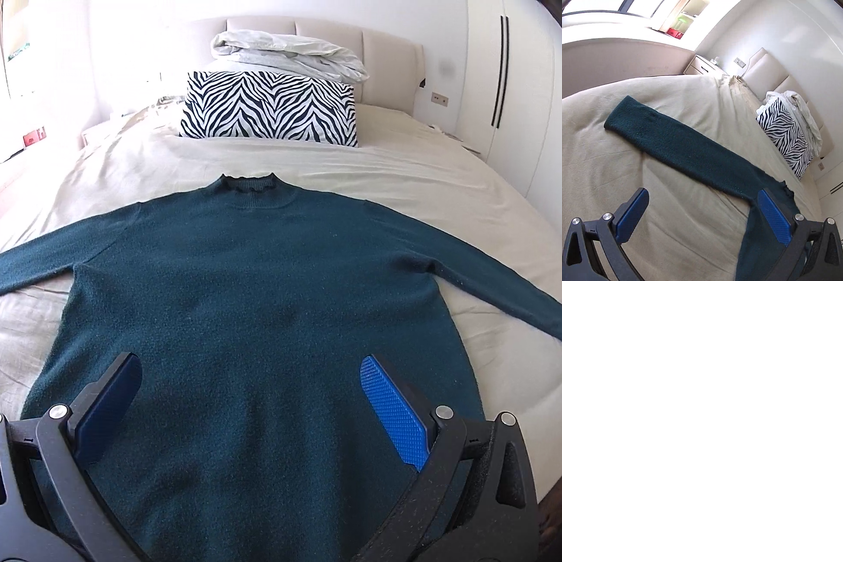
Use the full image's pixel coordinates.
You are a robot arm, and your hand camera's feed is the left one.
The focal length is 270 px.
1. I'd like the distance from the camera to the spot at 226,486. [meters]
0.151 meters
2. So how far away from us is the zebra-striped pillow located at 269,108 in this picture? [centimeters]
71.3 centimeters
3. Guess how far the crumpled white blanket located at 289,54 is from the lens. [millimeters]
734 millimeters
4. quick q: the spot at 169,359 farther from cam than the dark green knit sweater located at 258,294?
No
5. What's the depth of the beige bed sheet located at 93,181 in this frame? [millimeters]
491 millimeters
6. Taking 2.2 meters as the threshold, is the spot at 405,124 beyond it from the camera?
No
